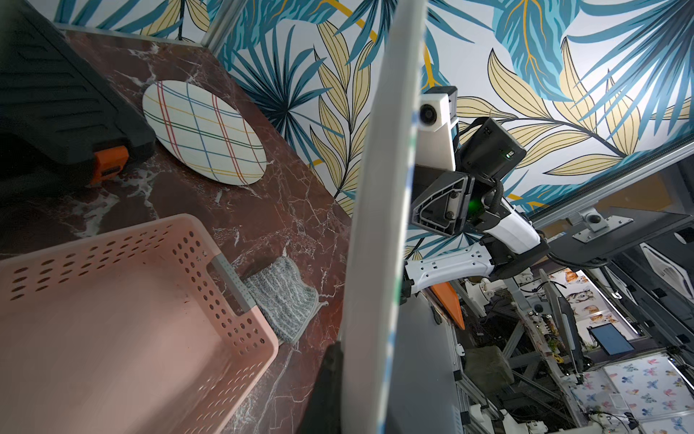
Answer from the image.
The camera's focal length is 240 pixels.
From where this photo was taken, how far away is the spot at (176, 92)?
~51.2 centimetres
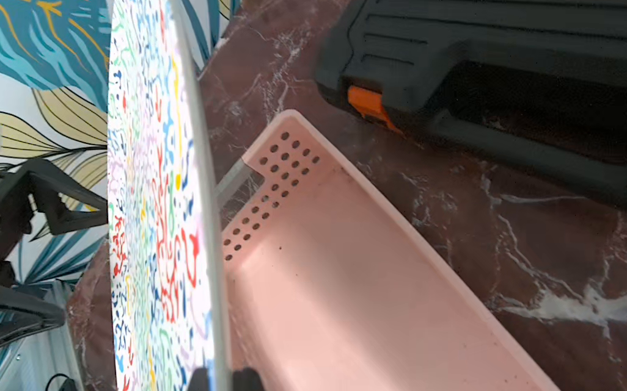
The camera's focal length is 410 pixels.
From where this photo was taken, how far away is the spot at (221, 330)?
~8.7 centimetres
